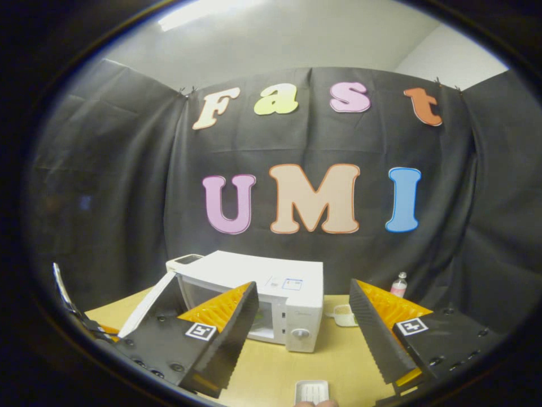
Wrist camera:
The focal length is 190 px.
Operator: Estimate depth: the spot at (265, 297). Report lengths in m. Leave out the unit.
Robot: 0.363
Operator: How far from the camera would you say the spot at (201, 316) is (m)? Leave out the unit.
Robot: 0.087
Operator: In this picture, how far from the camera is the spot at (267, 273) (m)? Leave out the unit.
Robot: 0.478
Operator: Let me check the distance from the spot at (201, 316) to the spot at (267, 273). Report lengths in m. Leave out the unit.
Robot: 0.418
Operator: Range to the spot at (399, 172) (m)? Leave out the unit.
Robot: 0.584
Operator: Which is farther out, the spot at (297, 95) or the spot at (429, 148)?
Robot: spot at (297, 95)
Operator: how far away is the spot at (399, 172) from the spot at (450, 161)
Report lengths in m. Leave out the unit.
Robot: 0.300
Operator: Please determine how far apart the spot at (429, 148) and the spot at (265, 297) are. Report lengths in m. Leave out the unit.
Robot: 0.891
